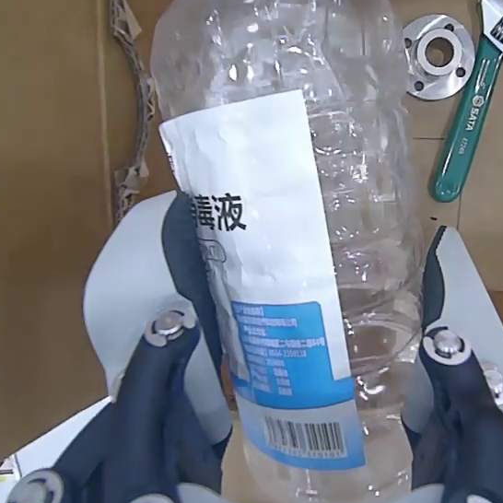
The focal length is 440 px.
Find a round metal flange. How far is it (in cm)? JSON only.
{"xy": [441, 56], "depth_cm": 29.9}
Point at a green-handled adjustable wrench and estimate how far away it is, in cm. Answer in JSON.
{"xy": [483, 86], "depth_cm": 29.4}
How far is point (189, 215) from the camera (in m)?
0.11
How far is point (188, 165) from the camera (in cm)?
10.0
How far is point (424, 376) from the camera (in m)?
0.09
